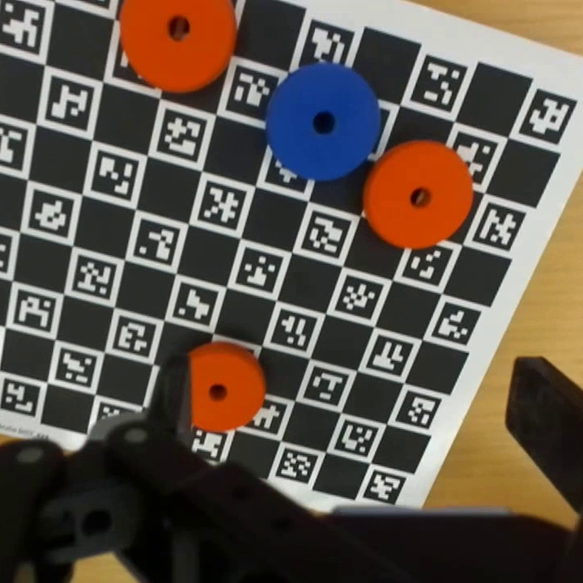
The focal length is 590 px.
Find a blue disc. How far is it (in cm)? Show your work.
Pixel: (319, 93)
Endpoints: (279, 162), (366, 81)
Size in the image = √((366 - 279)² + (162 - 81)²) = 119 px
Actual size ≈ 3.8 cm
Depth = focal length · actual size / size in the image = 590 · 3.8 / 119 = 18.8 cm
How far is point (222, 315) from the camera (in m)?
0.231
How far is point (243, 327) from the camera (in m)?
0.233
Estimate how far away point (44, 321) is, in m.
0.233
